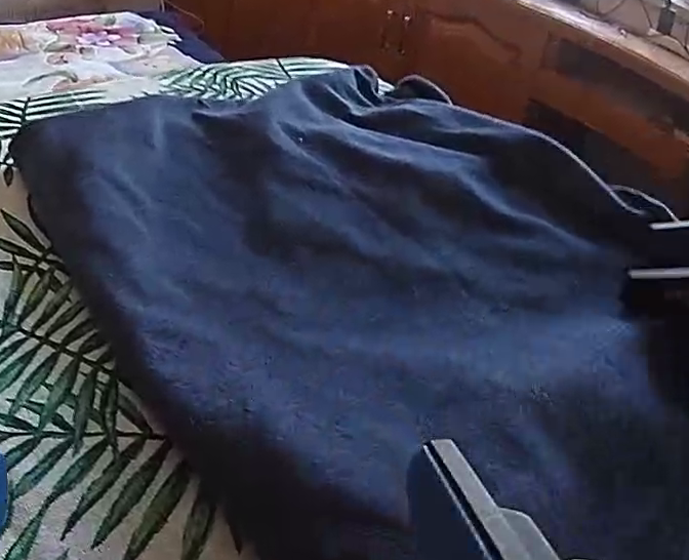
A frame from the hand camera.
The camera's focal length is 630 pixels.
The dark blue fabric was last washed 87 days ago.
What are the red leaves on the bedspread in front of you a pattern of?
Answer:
The leaves are green, palm-like fronds.
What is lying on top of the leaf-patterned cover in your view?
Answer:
A dark blue cloth.
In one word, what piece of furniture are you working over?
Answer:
Bed
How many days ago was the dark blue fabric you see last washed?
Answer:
87 days ago.
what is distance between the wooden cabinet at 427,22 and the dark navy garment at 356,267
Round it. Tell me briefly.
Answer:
Best guess: 131 centimetres.
